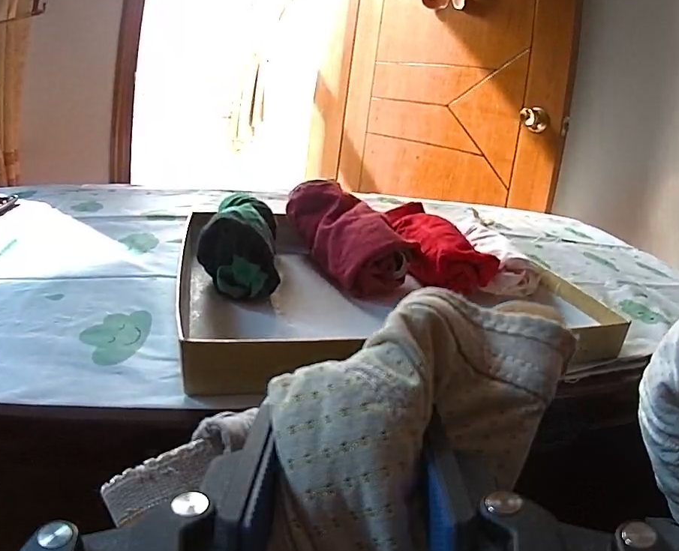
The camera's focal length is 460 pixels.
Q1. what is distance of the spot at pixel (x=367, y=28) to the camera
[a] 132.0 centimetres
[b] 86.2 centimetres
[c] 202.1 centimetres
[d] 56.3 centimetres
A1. [a]

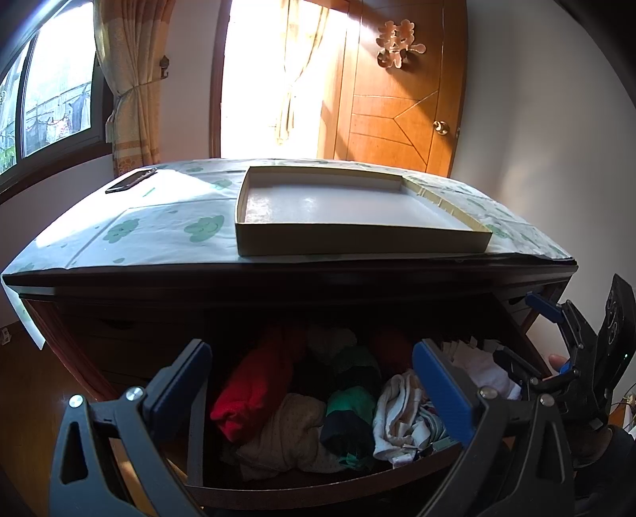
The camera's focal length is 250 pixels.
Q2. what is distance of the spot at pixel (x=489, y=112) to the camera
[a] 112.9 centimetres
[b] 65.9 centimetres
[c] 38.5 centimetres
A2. [b]

